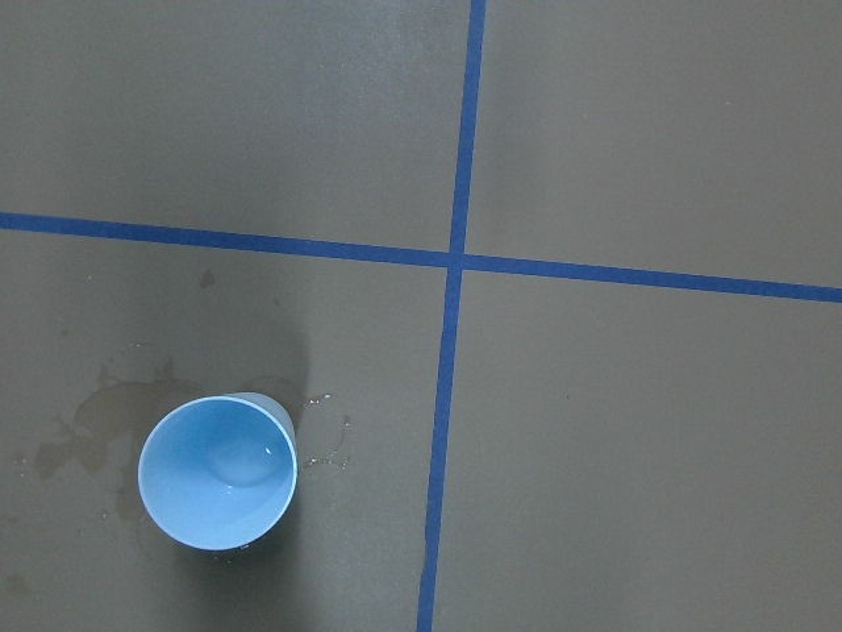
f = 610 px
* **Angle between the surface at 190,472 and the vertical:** 5°
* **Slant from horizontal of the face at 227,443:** 2°
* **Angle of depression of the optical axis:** 84°
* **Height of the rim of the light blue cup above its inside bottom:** 0.077 m
